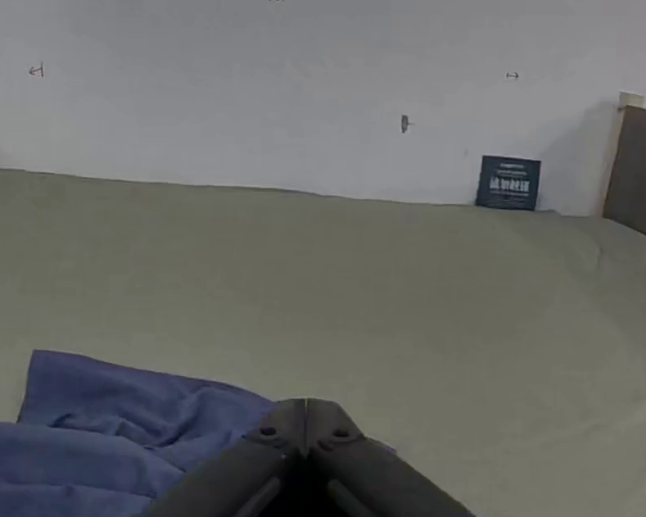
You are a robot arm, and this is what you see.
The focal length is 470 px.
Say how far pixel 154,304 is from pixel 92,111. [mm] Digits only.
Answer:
756
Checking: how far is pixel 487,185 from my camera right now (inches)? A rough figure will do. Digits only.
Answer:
47
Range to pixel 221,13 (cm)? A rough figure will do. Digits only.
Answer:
99
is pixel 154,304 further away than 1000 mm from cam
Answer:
no
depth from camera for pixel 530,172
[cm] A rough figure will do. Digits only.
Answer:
118
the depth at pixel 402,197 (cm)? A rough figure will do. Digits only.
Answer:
120
